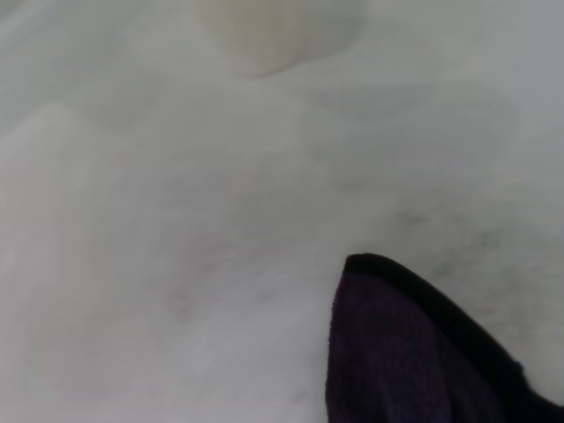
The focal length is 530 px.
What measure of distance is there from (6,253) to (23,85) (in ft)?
0.46

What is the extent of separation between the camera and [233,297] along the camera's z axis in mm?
288

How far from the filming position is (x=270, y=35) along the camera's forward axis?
13.40 inches

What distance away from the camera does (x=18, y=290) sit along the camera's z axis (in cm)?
32.7

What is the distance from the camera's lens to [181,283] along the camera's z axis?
0.30m

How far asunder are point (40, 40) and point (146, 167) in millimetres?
171

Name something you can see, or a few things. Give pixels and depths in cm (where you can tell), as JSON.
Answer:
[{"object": "rag", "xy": [397, 353]}, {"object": "pale cup", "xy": [274, 30], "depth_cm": 34.0}]

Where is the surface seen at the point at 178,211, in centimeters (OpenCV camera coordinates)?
(-6.6, 0.0, 32.0)

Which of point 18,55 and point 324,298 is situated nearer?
point 324,298

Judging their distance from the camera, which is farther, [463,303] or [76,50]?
[76,50]

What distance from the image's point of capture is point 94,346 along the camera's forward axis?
0.30 m

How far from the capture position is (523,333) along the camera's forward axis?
9.48 inches

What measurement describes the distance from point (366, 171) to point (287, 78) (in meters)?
0.08

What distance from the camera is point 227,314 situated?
28.5 centimetres

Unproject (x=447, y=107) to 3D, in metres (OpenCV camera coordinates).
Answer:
(0.088, -0.058, 0.295)

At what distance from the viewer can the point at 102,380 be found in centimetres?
28.7

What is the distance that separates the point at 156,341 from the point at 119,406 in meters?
0.04
